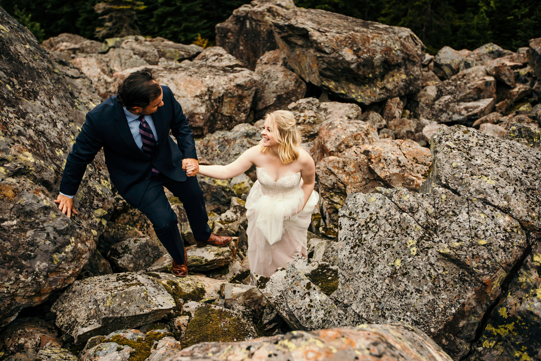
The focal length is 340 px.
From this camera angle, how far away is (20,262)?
12.1 feet

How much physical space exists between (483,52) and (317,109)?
10.6 metres

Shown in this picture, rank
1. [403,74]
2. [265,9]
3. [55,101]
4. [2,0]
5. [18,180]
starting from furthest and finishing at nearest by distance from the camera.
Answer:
[2,0], [265,9], [403,74], [55,101], [18,180]

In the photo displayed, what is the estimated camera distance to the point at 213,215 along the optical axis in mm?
6754

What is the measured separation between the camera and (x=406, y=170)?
541cm

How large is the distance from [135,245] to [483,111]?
31.8ft

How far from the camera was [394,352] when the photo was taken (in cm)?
187

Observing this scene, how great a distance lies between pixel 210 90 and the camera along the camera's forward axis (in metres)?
9.78

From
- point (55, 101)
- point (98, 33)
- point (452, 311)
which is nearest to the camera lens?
point (452, 311)

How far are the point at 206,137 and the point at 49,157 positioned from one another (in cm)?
503

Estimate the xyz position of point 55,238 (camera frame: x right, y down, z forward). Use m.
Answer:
(-2.45, 0.66, 3.93)

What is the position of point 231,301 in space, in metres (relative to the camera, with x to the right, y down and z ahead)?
(-0.46, 1.42, 4.07)

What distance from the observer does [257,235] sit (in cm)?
486

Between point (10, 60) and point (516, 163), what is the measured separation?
6.14 meters

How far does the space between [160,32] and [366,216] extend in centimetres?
2302

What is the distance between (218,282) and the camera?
5.02 meters

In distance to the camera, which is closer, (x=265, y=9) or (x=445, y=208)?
(x=445, y=208)

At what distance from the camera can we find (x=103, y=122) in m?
3.99

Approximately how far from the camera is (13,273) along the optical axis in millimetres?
3643

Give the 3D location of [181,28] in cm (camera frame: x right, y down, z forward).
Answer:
(-571, -971, 2209)

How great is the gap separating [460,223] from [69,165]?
414 cm

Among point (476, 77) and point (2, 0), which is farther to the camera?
point (2, 0)

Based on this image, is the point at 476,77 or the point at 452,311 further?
the point at 476,77
